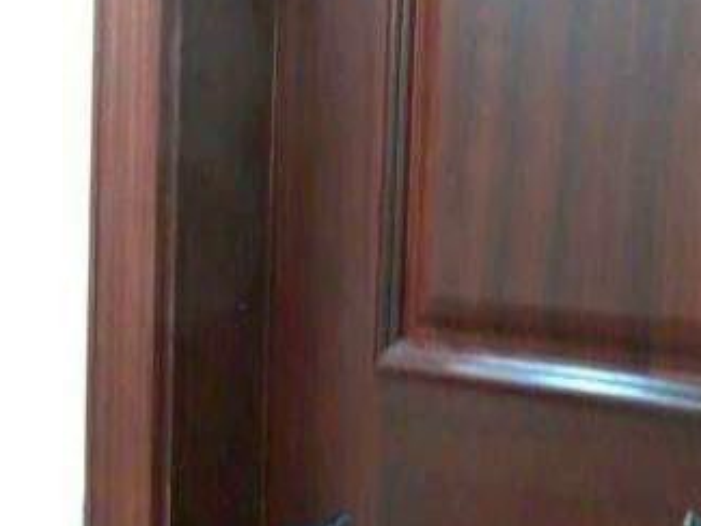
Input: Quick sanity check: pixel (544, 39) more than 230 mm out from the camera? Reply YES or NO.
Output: YES
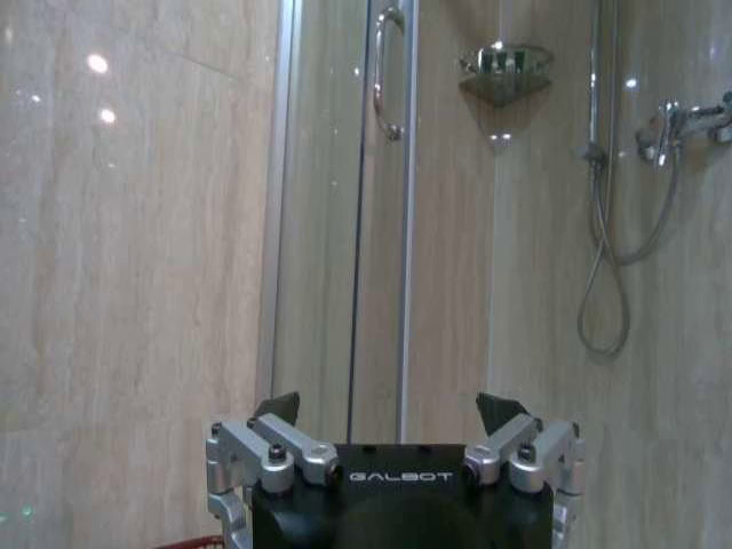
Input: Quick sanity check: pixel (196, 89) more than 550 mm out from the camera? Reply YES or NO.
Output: YES
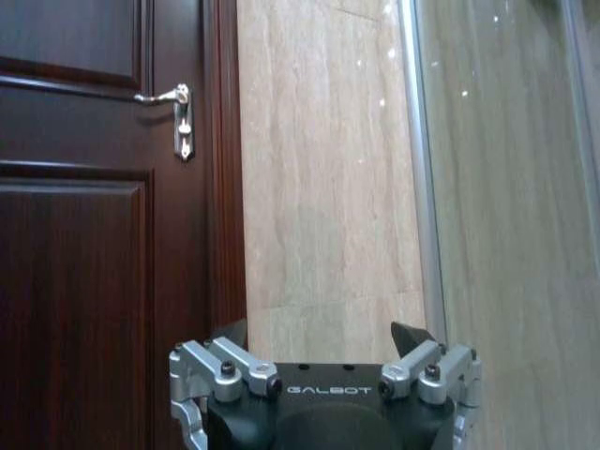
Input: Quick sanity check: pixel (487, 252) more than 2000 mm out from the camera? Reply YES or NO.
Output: NO
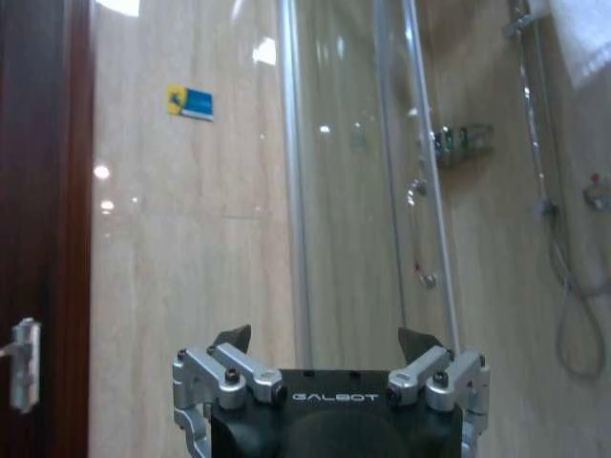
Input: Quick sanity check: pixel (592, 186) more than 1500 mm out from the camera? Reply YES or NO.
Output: NO
